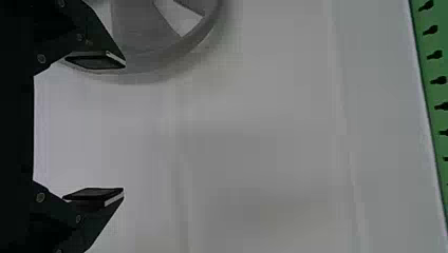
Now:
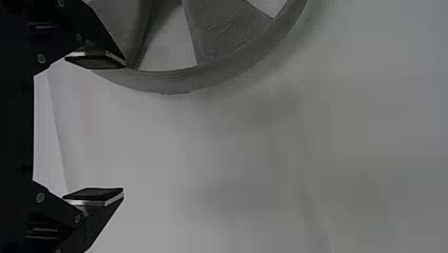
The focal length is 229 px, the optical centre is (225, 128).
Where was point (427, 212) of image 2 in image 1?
[256, 194]
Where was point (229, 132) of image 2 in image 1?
[129, 115]
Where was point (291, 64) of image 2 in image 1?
[189, 75]
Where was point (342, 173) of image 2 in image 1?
[209, 161]
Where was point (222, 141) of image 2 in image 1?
[121, 122]
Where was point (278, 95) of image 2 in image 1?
[174, 95]
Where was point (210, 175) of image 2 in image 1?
[104, 148]
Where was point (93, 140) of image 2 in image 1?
out of view
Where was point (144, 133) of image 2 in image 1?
[45, 100]
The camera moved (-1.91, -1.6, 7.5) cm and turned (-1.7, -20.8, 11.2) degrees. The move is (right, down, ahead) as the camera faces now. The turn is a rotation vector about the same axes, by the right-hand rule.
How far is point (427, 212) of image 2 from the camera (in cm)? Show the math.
Match in image 1: (256, 194)
Lens distortion: small
Without the rotation = (256, 194) rotated by (1.7, 20.8, -11.2) degrees = (362, 178)
Shift in x = 362 - 427 = -65 px
Pixels from centre = 362 - 225 = 137 px
Depth = (focal length * move right - pixels from centre * move ahead) / shift = (229 * (-1.91) - 137 * 7.5) / (-65) = (-437.39 - 1027.5) / (-65) = -1464.89 / (-65) = 22.5 cm
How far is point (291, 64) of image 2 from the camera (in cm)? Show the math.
Match in image 1: (189, 75)
Lens distortion: small
Without the rotation = (189, 75) rotated by (1.7, 20.8, -11.2) degrees = (262, 68)
Shift in x = 262 - 291 = -29 px
Pixels from centre = 262 - 225 = 37 px
Depth = (focal length * move right - pixels from centre * move ahead) / shift = (229 * (-1.91) - 37 * 7.5) / (-29) = (-437.39 - 277.5) / (-29) = -714.89 / (-29) = 24.7 cm
